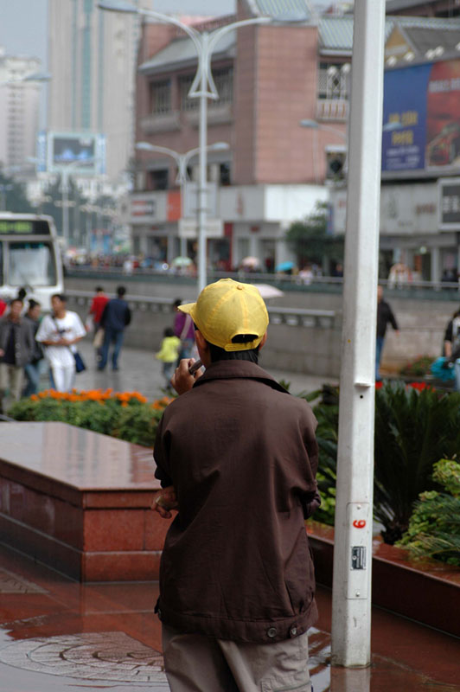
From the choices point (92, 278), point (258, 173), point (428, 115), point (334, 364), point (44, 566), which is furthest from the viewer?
point (258, 173)

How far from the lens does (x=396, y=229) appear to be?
55.6 m

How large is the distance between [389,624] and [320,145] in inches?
2582

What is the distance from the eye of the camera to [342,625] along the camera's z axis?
4754mm

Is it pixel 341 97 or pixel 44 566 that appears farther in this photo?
pixel 341 97

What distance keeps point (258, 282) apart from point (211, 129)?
115 feet

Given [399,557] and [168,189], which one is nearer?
[399,557]

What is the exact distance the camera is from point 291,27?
67938mm

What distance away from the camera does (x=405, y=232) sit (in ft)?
179

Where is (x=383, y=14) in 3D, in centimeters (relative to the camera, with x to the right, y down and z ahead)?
(61, -132, 462)

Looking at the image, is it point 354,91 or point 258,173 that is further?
point 258,173

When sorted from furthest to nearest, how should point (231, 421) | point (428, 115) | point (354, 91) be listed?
point (428, 115), point (354, 91), point (231, 421)

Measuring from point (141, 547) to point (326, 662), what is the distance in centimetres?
195

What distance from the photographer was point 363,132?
470cm

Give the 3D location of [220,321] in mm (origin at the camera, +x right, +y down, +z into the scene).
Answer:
(-27, -66, 3104)

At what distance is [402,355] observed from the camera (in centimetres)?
2325

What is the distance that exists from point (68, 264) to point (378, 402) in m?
65.1

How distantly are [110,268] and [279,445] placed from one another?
64.1m

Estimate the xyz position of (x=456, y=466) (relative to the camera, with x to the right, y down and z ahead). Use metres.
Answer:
(1.18, 0.63, 6.03)

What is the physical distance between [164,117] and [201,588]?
75.9m

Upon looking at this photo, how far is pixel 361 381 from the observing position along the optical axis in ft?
15.5

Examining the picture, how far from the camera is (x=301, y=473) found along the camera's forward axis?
305 cm

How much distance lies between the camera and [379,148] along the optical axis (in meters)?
4.71
